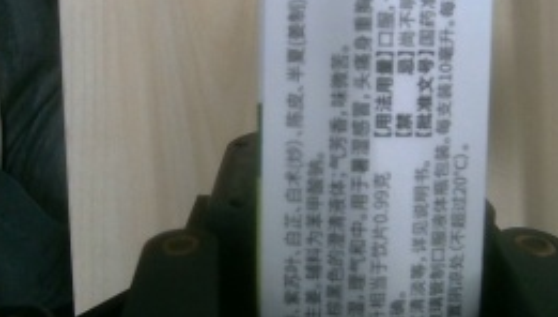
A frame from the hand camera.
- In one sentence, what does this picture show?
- A white carton covered in Chinese print is in front of a black gripper, with a pale wood-grain surface behind it and dark fabric at the left edge.
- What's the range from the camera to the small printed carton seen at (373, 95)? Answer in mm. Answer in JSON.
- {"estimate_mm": 61}
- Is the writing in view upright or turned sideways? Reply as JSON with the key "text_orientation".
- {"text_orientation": "sideways"}
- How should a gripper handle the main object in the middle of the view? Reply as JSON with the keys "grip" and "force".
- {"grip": "hold it by its two opposite long sides", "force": "gentle, so the thin cardboard is not crushed"}
